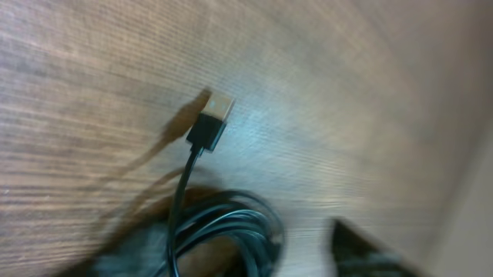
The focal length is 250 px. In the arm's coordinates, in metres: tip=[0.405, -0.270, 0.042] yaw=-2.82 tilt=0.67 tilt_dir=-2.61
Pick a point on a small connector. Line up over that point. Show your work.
Small connector: pixel (208, 128)
Where the gripper would land: (190, 180)
Error right in the picture ≈ 0.008 m
Error up in the picture ≈ 0.028 m
Picture right, in the arm's axes = (cos(yaw), sin(yaw)) = (cos(-2.82), sin(-2.82)) = (-0.949, -0.316)
Picture up, in the arm's axes = (-sin(yaw), cos(yaw)) = (0.316, -0.949)
Move = error right * picture right + error up * picture up = 0.008 * (-0.949, -0.316) + 0.028 * (0.316, -0.949) = (0.001, -0.029) m
Goal = tip + move = (0.405, -0.270) + (0.001, -0.029) = (0.406, -0.299) m
Length of the move = sqrt(0.001^2 + (-0.029)^2) = 0.029 m
Lined up before moving (within 0.02 m)? 0.029 >= 0.02, so no
